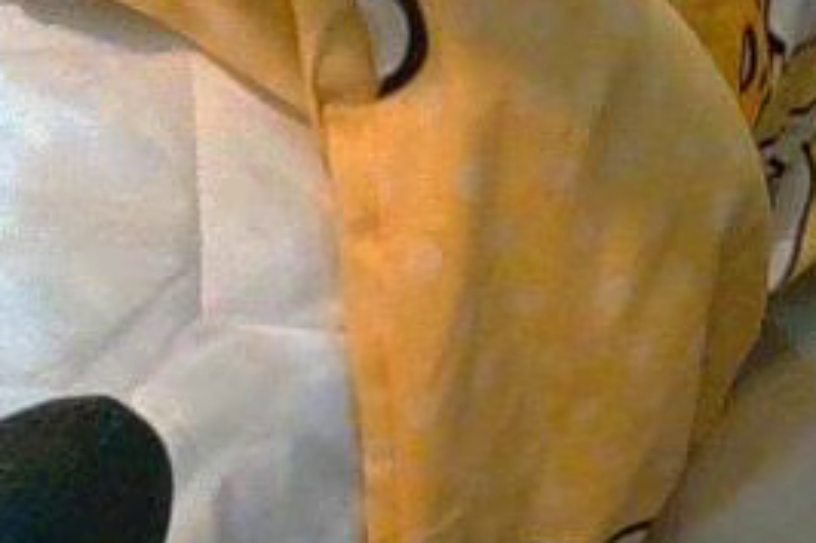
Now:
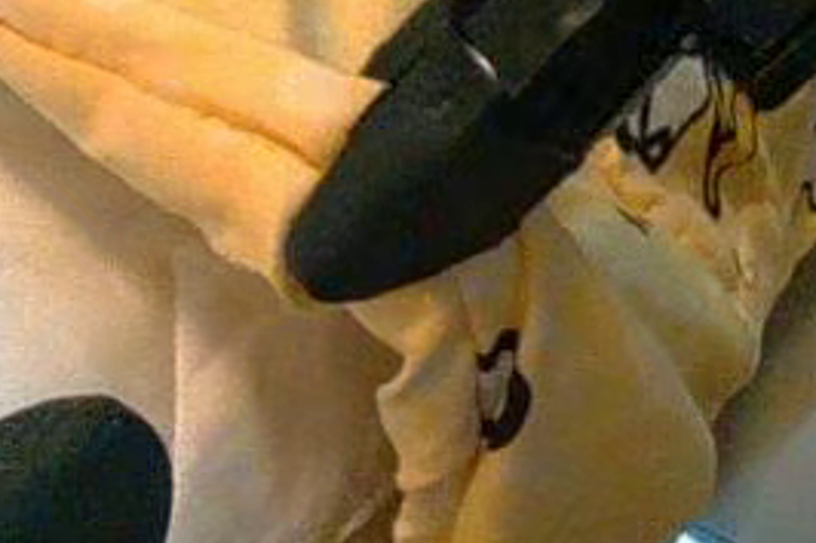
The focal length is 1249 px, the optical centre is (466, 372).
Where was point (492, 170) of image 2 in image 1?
moved
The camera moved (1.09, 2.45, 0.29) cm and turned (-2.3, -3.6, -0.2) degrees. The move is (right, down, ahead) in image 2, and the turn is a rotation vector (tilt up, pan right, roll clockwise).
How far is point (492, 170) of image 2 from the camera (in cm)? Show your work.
Match in image 1: it moved, so can't triangulate
Depth by eye ≈ 21.0 cm
